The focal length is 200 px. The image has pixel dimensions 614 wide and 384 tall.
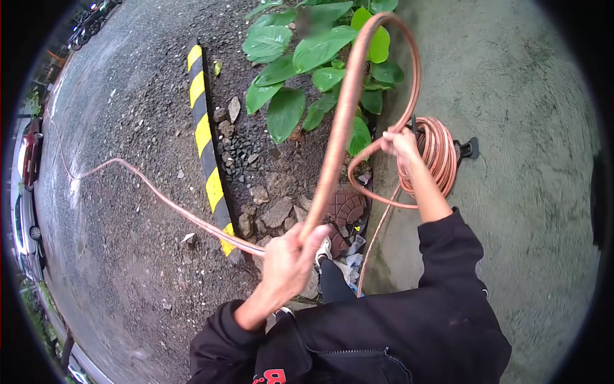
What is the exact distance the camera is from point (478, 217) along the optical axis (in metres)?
0.348

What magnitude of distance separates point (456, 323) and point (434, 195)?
23.4cm

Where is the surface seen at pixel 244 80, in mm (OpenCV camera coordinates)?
(-453, -888, 1202)

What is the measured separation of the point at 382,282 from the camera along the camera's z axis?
0.851 meters

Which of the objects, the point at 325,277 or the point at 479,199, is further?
the point at 325,277

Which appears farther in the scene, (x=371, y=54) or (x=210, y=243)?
(x=210, y=243)

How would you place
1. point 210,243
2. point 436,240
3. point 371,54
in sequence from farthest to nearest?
point 210,243
point 371,54
point 436,240

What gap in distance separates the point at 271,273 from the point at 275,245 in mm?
37

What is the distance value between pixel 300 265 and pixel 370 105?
92.8 cm

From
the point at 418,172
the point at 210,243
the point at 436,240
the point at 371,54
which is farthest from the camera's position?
the point at 210,243

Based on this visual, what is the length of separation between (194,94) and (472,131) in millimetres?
1546

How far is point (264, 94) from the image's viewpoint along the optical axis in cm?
66.0

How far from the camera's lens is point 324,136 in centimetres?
120.3

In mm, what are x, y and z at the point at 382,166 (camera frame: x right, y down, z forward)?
(439, -201, 1069)

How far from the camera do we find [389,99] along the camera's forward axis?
3.351 ft

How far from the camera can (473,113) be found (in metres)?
0.355

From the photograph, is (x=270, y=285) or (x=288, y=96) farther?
(x=288, y=96)

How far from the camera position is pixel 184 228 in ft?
4.164

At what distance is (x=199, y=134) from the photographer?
1.090m

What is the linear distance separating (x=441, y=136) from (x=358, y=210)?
77.4 cm

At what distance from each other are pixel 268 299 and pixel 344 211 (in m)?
0.980

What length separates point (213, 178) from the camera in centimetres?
113.7

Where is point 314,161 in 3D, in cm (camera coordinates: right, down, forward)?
(4.9, -25.0, 122.6)
